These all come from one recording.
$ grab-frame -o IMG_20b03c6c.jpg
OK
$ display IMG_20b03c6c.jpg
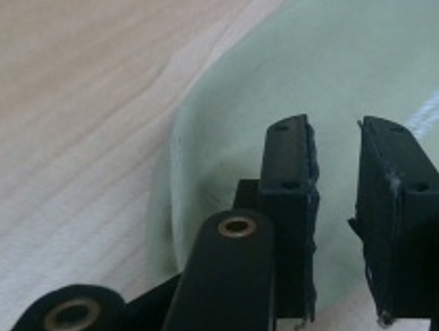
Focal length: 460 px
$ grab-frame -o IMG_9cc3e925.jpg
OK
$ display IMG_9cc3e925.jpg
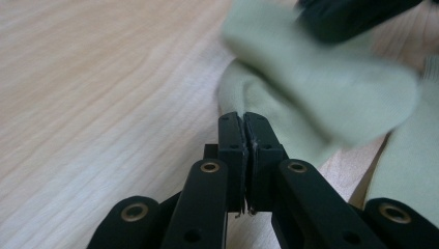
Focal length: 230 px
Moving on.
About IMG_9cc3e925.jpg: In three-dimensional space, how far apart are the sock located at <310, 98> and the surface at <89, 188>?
Approximately 115mm

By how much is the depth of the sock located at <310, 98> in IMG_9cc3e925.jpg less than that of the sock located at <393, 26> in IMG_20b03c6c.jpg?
43mm

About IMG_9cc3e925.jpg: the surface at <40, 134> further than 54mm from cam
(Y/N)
Y

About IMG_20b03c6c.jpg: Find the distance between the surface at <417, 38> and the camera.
Approximately 153mm

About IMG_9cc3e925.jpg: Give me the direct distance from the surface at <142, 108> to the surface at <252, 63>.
Approximately 64mm

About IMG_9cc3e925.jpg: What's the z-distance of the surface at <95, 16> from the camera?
Approximately 145mm

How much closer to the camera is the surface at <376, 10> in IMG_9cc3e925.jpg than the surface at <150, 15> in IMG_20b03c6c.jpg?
84mm

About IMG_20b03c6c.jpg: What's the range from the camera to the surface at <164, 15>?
Approximately 165mm

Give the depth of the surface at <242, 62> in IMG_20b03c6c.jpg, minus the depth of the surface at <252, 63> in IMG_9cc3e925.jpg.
31mm

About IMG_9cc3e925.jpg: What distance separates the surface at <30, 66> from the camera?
Approximately 127mm

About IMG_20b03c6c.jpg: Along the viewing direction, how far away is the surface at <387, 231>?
Approximately 77mm

